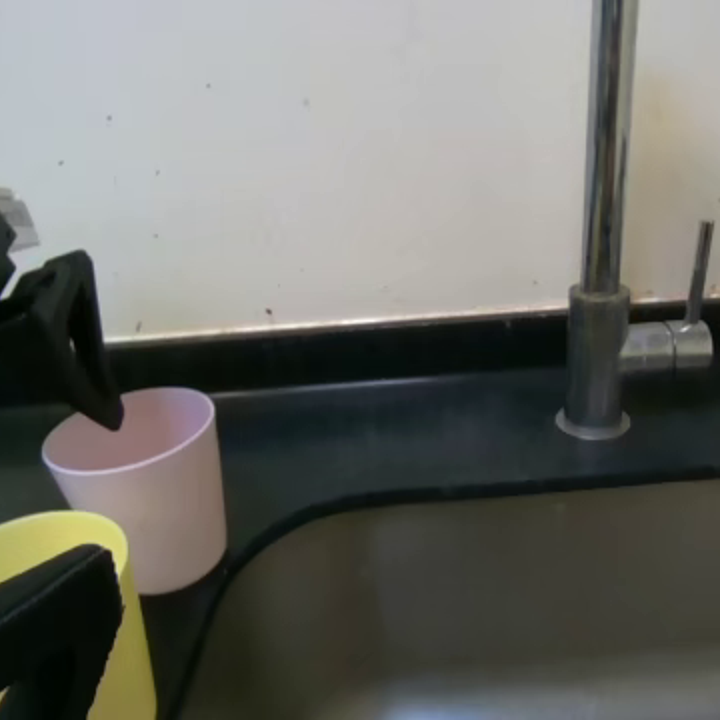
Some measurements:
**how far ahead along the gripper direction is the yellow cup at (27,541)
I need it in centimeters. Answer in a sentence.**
The forward offset of the yellow cup at (27,541) from the gripper's fingertips along the gripper's axis is 11.8 centimeters.

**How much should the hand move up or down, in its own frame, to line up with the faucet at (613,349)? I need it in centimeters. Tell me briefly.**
It's 11.0 centimeters down in the gripper's frame.

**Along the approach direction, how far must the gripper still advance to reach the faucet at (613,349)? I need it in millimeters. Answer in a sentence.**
For the fingertips to be even with the faucet at (613,349), the arm must advance 302 millimeters.

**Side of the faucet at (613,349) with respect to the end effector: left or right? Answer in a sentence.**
To center on the faucet at (613,349), the arm must translate right.

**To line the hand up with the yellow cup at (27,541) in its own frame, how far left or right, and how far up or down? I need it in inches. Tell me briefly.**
Go 6.3 inches left and 4.1 inches down.

